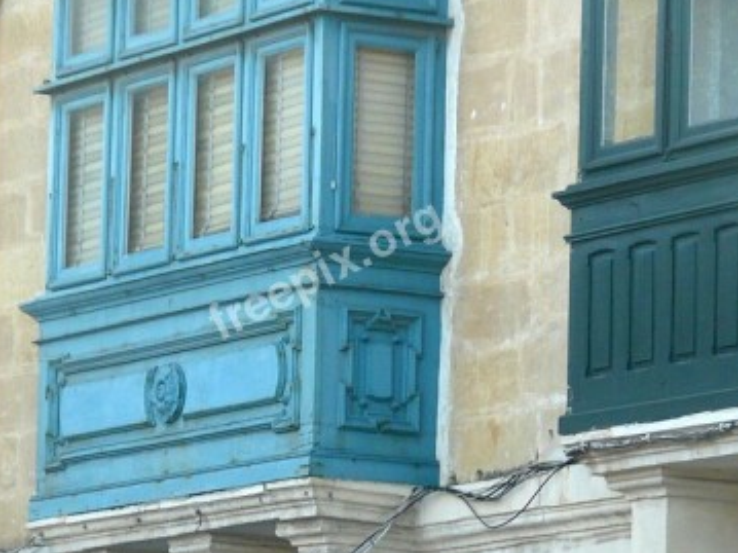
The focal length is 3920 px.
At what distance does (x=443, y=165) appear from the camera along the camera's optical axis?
700 inches

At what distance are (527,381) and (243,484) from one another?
4.65 feet

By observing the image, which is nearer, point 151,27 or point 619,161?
point 619,161

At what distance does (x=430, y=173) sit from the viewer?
58.2ft

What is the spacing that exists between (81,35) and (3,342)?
2050mm

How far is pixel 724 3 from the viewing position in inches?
612

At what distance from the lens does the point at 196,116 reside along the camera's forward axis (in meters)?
18.3

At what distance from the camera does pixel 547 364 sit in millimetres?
17057

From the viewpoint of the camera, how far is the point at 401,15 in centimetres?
1776

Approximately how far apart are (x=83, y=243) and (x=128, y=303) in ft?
2.12

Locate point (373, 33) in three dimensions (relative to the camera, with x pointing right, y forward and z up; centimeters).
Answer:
(2, 1774, 110)

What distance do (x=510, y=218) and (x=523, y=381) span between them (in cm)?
74

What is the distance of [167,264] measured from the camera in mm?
18239

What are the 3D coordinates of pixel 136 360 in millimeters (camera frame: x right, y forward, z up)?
(-1095, 18466, -397)

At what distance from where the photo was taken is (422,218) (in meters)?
17.7

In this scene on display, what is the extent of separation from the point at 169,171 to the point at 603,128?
9.90ft

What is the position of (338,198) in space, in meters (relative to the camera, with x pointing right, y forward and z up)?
(-0.14, 17.45, 0.35)

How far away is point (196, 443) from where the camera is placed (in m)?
18.0

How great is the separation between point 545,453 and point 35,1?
4884 millimetres
